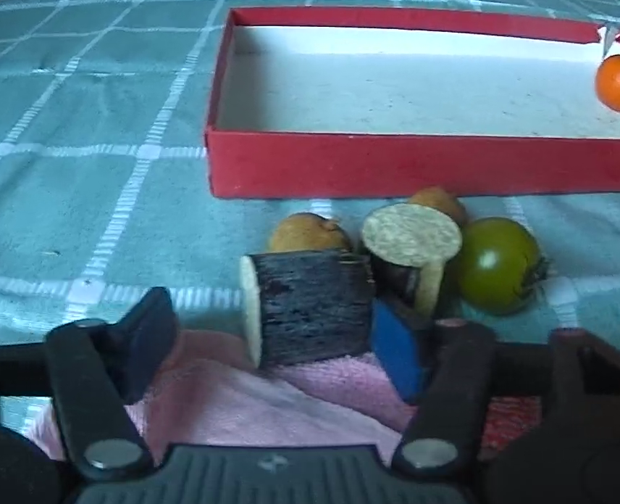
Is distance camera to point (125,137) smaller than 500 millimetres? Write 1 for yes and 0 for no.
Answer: 1
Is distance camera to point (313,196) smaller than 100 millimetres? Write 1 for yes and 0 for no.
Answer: 0
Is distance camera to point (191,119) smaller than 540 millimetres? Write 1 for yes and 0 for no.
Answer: 1
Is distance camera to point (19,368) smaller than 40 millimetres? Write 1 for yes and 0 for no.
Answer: 0
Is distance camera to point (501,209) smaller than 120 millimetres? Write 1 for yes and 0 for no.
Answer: 0
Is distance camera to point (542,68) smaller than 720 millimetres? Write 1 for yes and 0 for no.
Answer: 1
